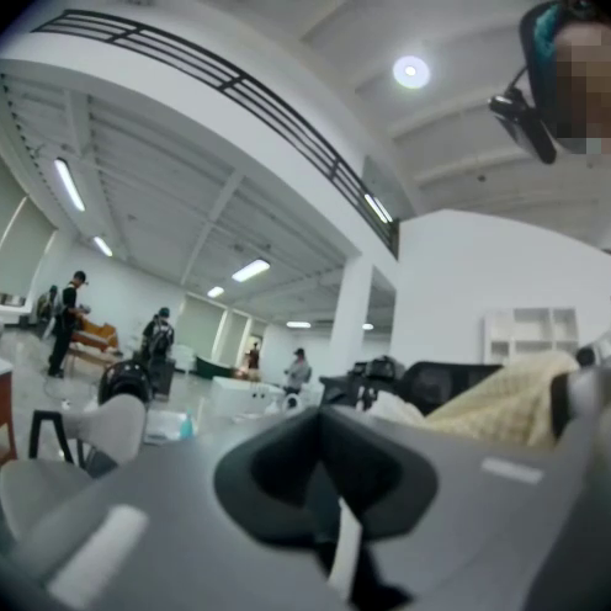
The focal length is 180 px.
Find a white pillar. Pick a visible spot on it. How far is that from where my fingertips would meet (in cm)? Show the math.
Where the fingertips would meet: pixel (329, 400), depth ≈ 11.0 cm
White pillar: pixel (352, 314), depth ≈ 180.3 cm
Forward = object depth − fingertip depth = 180.3 − 11.0 = 169.3 cm
Right of the fingertips ≈ 35.1 cm
Down from the fingertips ≈ -5.9 cm
Distance = √(forward² + right² + down²) = √(169.3² + 35.1² + (-5.9)²) = 173.0 cm
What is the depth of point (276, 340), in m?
6.305
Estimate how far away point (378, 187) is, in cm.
442.7
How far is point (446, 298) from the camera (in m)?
2.054
